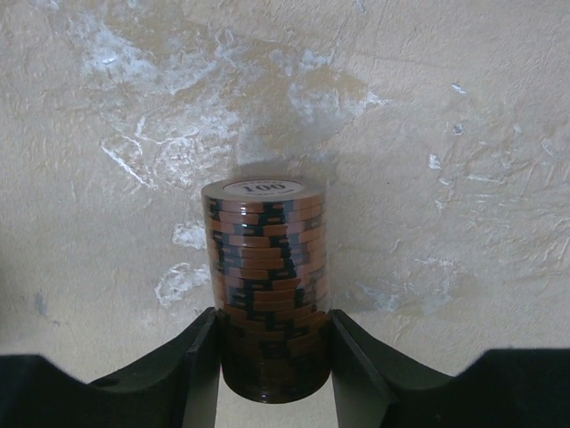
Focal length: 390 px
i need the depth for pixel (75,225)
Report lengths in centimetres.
15.3 centimetres

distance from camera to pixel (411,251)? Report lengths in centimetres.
15.0 centimetres

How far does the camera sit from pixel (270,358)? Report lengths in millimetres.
117 millimetres

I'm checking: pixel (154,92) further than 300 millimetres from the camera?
No

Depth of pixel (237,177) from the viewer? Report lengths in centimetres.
14.4 centimetres

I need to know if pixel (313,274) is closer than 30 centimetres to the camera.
Yes

